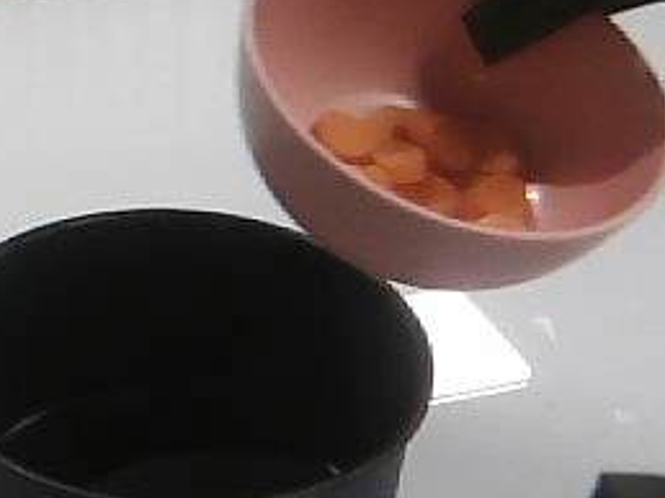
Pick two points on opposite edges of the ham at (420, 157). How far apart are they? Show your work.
Actual size ≈ 7.0 cm
Edges: (317, 121), (528, 195)
Size in pixels = √((528 − 317)² + (195 − 121)²) = 224 px
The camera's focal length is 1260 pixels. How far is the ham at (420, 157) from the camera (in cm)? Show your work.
Depth = focal length × actual size / size in pixels = 1260 × 7.0 / 224 = 39.4 cm
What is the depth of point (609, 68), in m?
0.385
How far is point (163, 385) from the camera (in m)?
0.516
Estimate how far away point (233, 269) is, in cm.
48.3
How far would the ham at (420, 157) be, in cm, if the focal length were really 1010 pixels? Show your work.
Depth = focal length × actual size / size in pixels = 1010 × 7.0 / 224 = 31.6 cm
